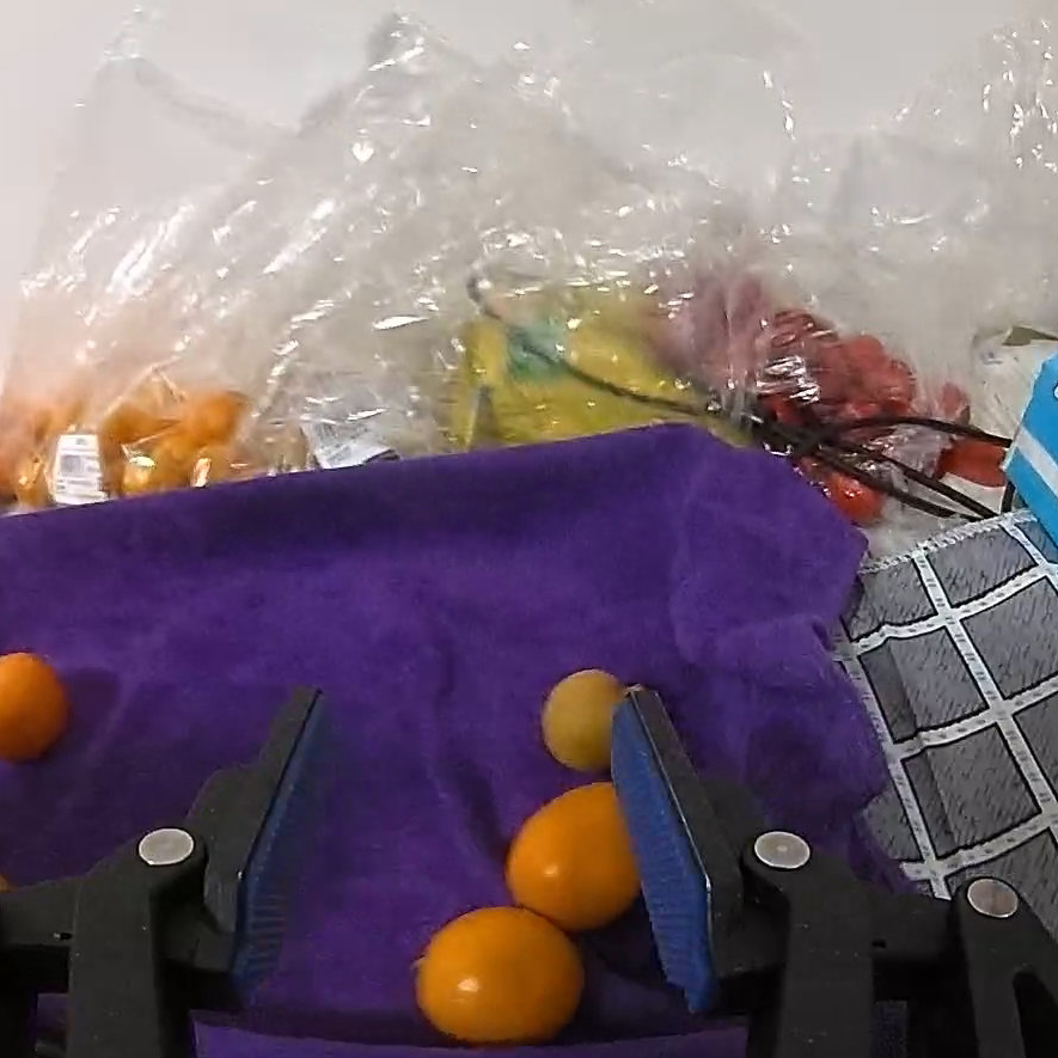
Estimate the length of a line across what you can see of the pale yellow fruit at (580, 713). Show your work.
Physical span ~ 2.7 cm
Edges: (568, 768), (590, 670)
Span in the image = sqrt((590 - 568)**2 + (768 - 670)**2) = 100 px
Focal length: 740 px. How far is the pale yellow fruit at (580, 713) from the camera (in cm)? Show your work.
Depth = focal length * physical span / span in the image = 740 * 2.7 / 100 = 20.0 cm
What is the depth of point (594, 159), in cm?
21.8
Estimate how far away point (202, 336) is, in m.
0.339
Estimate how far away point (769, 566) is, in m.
0.201
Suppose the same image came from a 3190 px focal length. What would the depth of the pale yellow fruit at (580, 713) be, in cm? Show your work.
Depth = focal length * physical span / span in the image = 3190 * 2.7 / 100 = 86.1 cm
